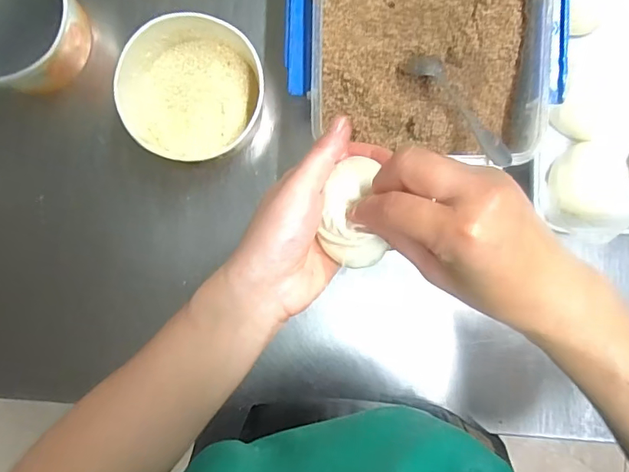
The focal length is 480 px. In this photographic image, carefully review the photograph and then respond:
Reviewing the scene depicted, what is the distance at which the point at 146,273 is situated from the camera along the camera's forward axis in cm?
50.2

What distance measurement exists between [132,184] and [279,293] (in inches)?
11.10

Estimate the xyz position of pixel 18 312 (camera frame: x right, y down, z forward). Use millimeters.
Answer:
(-308, 79, 508)

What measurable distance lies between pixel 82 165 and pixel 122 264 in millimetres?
110

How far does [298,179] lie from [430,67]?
22.6 centimetres

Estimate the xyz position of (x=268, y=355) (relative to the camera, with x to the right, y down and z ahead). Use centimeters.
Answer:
(-4.7, 12.3, 49.6)

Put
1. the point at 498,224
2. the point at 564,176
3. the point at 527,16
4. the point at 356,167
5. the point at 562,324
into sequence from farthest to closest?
the point at 564,176, the point at 527,16, the point at 356,167, the point at 562,324, the point at 498,224

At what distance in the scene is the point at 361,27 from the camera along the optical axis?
44.3cm

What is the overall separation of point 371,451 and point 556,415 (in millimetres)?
302

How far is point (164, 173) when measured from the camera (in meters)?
0.494

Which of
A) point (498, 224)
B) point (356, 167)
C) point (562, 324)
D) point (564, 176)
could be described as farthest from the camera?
point (564, 176)

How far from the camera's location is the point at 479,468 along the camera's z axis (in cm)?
34.9

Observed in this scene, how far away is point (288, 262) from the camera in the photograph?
28.4 centimetres

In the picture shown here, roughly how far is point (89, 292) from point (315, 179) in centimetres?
33.7

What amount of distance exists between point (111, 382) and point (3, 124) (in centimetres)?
34.2

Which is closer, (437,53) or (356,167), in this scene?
(356,167)

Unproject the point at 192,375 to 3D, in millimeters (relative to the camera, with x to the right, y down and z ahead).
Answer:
(-74, 85, 293)

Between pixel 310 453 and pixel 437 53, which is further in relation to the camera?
pixel 437 53

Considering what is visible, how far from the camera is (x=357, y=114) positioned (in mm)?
438

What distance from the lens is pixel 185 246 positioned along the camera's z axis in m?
0.499

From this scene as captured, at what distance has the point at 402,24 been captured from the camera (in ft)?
1.504

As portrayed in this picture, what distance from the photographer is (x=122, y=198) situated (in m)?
0.503

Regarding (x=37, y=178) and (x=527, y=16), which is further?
(x=37, y=178)
